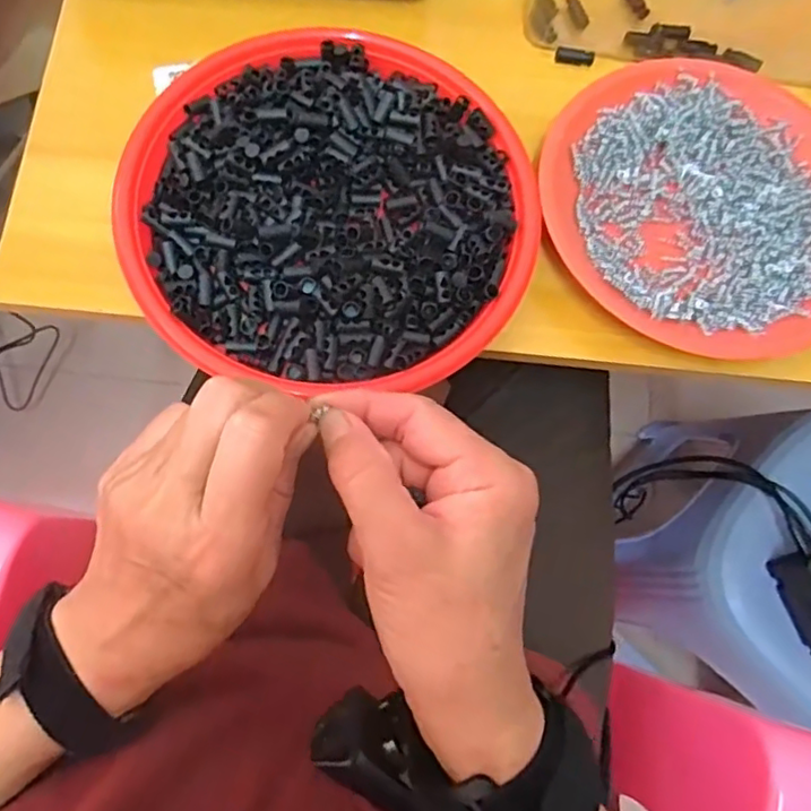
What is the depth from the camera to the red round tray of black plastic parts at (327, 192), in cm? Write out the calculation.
Edge pixels: (113, 213), (542, 213)
Actual size parallel to the image plane ~ 25.5 cm
Apparent size = 542 - 113 = 429 px
Focal length ~ 660 px
Distance from the camera = focal length * actual size / apparent size = 660 * 25.5 / 429 = 39.2 cm
